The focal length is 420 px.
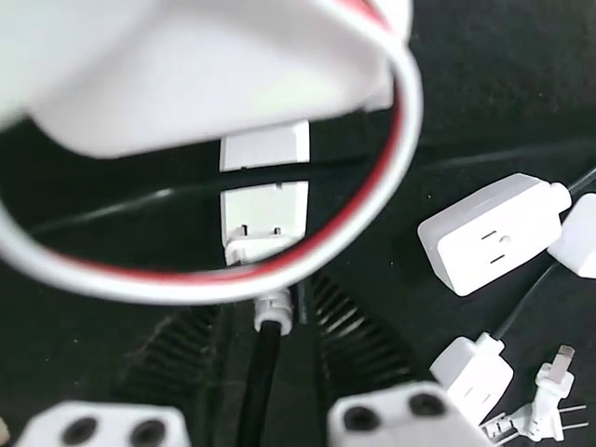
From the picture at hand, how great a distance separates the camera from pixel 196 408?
81 mm

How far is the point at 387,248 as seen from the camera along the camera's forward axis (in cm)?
16.4

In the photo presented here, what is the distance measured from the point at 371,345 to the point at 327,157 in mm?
73

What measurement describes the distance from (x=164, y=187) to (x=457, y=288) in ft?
0.361

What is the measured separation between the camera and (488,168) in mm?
153

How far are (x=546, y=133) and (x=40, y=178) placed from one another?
0.572ft

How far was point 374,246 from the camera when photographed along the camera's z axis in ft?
0.536

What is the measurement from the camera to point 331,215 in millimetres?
154

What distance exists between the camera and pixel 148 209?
15.0 cm

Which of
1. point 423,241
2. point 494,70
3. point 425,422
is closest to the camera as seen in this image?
point 425,422

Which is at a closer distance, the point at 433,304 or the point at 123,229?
the point at 123,229

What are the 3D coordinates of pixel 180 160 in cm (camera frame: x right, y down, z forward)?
(-3.8, -1.9, 14.3)

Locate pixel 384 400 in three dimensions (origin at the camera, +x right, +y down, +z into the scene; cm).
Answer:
(1.7, 3.3, 7.8)

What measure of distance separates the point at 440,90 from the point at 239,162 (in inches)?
2.76

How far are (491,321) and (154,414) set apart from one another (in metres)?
0.156

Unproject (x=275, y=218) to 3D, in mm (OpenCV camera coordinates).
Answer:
(-6, 0, 136)

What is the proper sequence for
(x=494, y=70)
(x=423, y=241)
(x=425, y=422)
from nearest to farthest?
(x=425, y=422) < (x=494, y=70) < (x=423, y=241)

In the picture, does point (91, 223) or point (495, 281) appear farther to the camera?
point (495, 281)

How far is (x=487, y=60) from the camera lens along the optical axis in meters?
0.136

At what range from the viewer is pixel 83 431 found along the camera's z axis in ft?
0.233

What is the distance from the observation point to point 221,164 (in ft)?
0.458

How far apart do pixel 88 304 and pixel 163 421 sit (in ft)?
0.353
